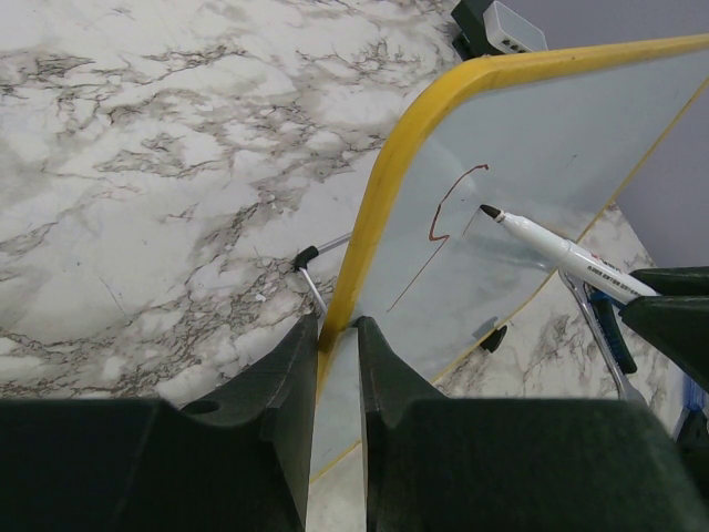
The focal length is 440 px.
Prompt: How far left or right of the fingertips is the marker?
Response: 8.5 centimeters right

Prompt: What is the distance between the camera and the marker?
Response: around 15.9 centimeters

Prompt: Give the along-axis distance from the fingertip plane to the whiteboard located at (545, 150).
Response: around 5.5 centimeters

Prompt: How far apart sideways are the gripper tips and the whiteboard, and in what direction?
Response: 7.6 centimeters right

